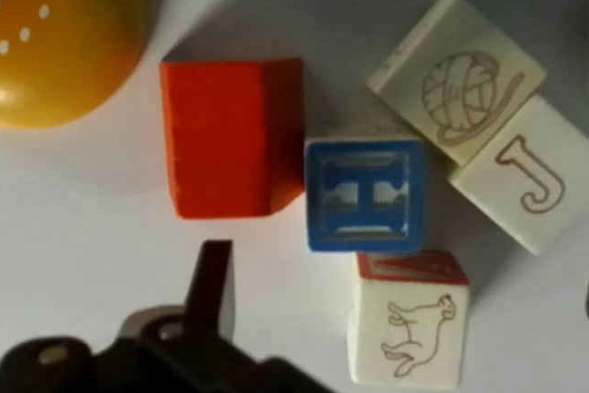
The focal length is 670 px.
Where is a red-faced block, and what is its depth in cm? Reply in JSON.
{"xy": [235, 134], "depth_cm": 16.2}
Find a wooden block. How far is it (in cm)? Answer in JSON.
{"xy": [542, 171], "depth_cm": 16.5}
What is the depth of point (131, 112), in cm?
19.5
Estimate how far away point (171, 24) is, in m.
0.189
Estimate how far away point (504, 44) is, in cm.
16.0
